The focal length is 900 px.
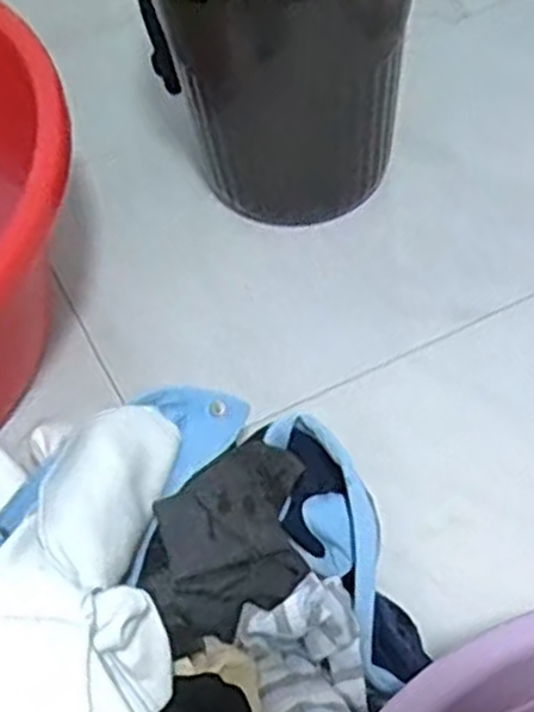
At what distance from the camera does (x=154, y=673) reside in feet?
1.668

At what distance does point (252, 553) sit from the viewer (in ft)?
1.877

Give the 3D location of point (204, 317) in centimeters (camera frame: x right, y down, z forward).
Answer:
(-5.9, -3.3, 88.0)

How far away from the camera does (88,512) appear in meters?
0.559

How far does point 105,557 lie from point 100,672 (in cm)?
8.0

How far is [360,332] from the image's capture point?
855 mm

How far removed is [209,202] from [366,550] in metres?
0.474

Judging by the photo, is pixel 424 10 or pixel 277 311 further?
pixel 424 10

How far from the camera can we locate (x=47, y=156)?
742 millimetres

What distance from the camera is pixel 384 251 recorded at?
0.925 meters

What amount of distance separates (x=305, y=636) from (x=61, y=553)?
0.163 m

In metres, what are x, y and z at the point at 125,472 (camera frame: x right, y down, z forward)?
(-0.095, 0.080, 0.608)

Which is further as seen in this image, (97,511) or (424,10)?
(424,10)

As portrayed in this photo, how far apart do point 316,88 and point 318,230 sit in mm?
132

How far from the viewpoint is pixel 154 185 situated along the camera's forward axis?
0.998 meters

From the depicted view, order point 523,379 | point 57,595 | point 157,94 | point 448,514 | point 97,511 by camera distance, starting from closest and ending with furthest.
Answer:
1. point 57,595
2. point 97,511
3. point 448,514
4. point 523,379
5. point 157,94

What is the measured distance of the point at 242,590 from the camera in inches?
22.44

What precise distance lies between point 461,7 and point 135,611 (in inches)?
36.97

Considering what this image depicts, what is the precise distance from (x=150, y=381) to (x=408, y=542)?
0.934ft

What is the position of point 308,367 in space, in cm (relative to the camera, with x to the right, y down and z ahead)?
(3.8, 1.2, 82.7)

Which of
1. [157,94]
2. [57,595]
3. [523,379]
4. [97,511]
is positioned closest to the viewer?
[57,595]

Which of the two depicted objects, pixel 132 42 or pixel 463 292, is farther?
pixel 132 42

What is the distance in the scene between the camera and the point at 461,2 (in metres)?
1.191
